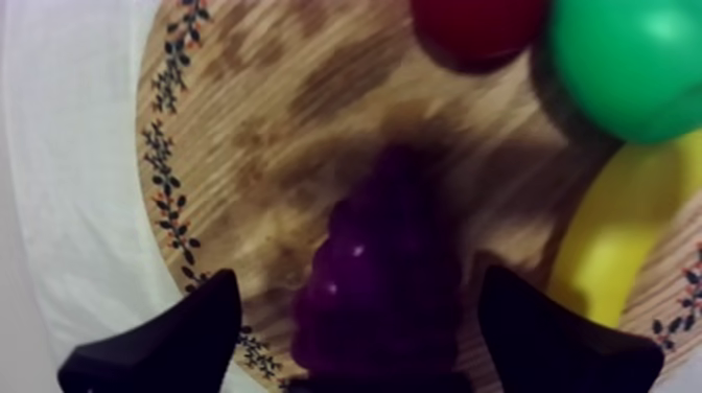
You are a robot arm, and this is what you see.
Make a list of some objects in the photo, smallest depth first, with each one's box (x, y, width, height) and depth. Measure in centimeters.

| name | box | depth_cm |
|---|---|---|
| green plastic ball | [551, 0, 151, 143] | 8.9 |
| yellow toy banana | [547, 131, 155, 196] | 11.8 |
| red plastic ball | [412, 0, 139, 64] | 12.3 |
| purple toy grapes | [292, 146, 169, 232] | 14.3 |
| round wooden plate | [137, 0, 563, 392] | 19.0 |

